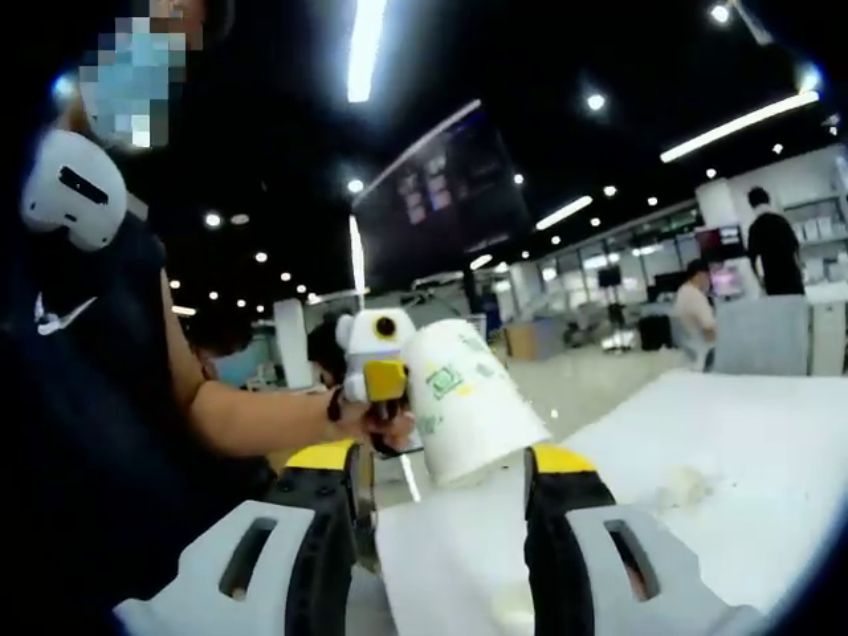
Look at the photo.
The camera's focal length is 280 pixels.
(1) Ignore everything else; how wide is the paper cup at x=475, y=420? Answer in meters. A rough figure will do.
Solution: 0.05 meters
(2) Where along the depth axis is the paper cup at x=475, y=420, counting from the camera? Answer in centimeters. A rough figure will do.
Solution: 12 centimeters
